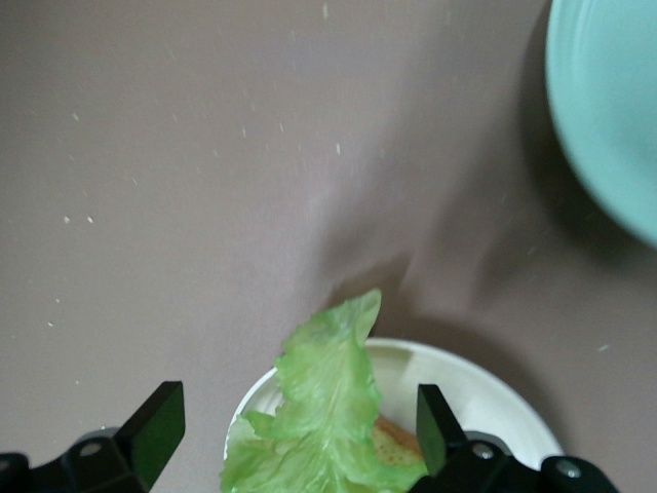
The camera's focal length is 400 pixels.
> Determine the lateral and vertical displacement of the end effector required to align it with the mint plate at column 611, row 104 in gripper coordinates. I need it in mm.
Right 135 millimeters / up 121 millimeters
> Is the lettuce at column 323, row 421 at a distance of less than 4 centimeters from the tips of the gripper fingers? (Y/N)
N
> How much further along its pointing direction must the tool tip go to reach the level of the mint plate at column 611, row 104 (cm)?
2 centimeters
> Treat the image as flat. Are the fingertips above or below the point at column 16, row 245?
Below
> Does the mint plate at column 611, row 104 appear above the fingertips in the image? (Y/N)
Y
